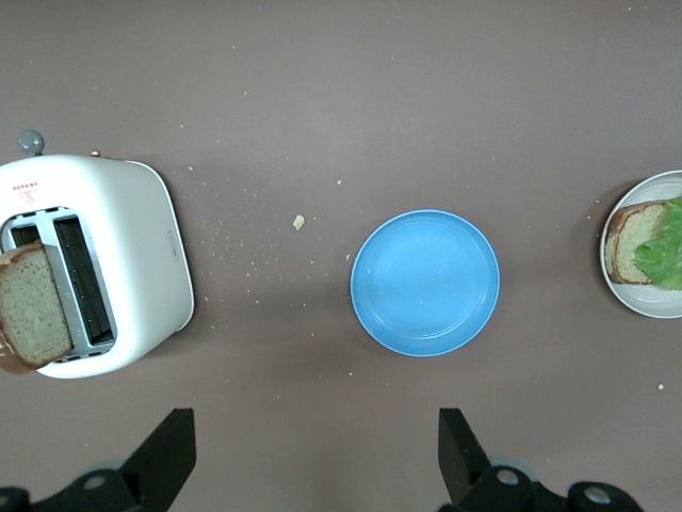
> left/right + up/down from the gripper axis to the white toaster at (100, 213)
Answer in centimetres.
22.2 to the left, then 8.6 up
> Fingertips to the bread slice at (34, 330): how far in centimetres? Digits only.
33.5
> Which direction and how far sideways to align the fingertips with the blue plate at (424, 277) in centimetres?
11.9 to the right
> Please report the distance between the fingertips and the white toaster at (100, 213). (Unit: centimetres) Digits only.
33.4
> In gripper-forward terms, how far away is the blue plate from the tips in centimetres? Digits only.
40.0
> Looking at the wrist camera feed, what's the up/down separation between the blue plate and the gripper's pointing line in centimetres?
0.4 up
